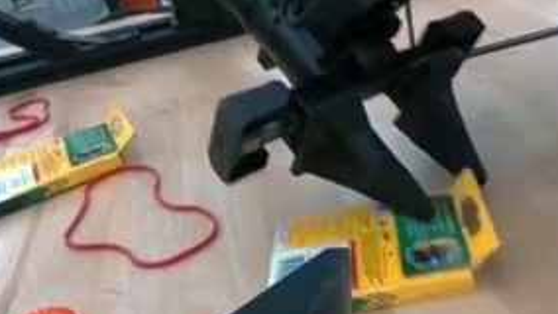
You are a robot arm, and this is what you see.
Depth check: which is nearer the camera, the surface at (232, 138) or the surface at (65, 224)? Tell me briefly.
That would be the surface at (232, 138).
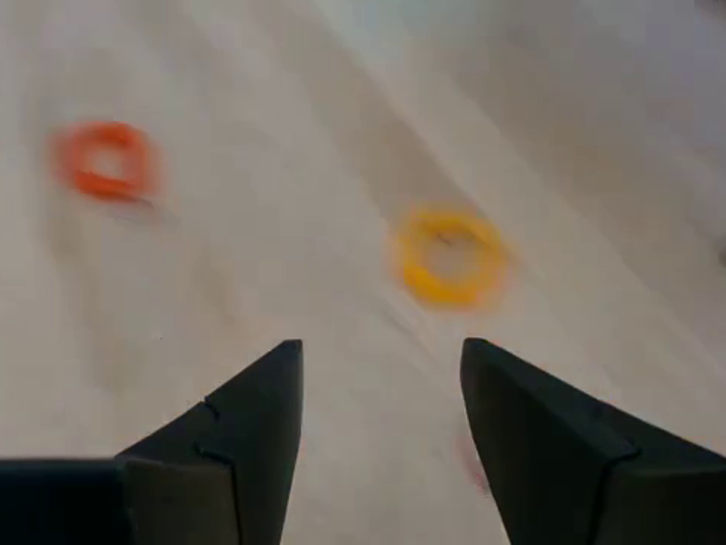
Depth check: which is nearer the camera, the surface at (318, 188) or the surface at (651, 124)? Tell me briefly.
That would be the surface at (318, 188).
